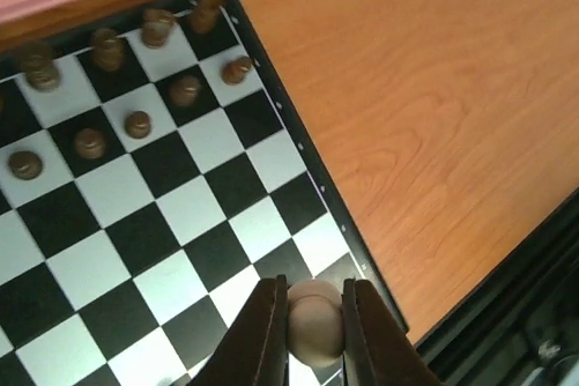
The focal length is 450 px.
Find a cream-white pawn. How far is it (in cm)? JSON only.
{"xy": [313, 301], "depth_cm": 8.7}
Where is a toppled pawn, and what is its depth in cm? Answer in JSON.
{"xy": [234, 72], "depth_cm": 27.8}
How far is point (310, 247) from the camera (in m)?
0.303
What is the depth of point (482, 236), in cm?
39.1
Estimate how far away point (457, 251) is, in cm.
37.7
